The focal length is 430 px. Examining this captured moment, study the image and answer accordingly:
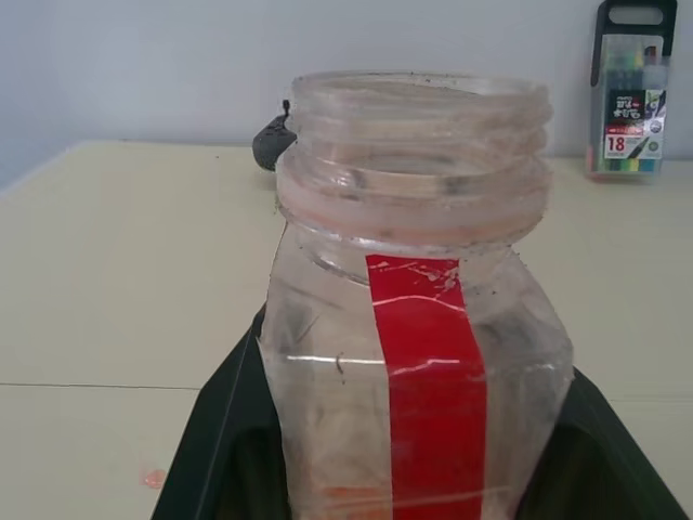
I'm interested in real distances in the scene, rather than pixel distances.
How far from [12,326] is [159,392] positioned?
0.406 ft

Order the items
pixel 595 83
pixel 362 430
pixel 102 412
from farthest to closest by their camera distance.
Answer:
pixel 595 83 → pixel 102 412 → pixel 362 430

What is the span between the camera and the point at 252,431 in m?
0.06

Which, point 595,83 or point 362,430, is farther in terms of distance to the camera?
point 595,83

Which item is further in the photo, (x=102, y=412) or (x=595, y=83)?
(x=595, y=83)

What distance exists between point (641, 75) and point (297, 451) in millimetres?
576

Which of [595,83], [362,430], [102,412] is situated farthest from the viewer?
[595,83]

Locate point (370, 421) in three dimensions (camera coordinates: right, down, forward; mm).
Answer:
(3, 24, 65)

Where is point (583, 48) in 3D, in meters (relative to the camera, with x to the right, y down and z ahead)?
(0.277, -0.253, 0.502)

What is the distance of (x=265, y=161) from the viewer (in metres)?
0.41

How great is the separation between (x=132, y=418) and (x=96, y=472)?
0.03 metres

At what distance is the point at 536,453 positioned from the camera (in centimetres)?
6.6

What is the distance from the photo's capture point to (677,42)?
500mm

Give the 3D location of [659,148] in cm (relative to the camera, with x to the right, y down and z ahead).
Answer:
(34.6, -12.6, 47.3)

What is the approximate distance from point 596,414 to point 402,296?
1.41 inches

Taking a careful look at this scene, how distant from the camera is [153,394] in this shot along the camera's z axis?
0.23 m

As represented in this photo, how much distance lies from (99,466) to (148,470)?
24mm

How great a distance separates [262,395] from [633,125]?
21.50 inches

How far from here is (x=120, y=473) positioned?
19.0 centimetres

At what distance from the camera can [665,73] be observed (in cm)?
47.3

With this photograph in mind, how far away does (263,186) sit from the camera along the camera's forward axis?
0.45 meters

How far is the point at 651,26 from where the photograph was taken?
477mm
